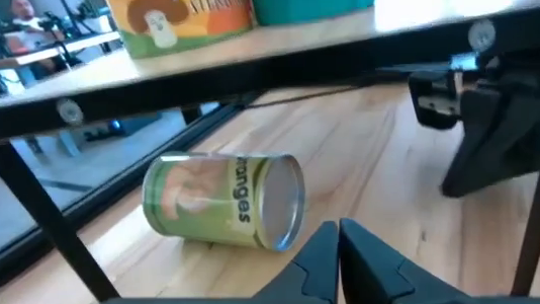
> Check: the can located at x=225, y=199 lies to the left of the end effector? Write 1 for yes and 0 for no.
1
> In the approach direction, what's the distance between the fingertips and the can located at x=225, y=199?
roughly 94 millimeters
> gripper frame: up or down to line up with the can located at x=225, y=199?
down
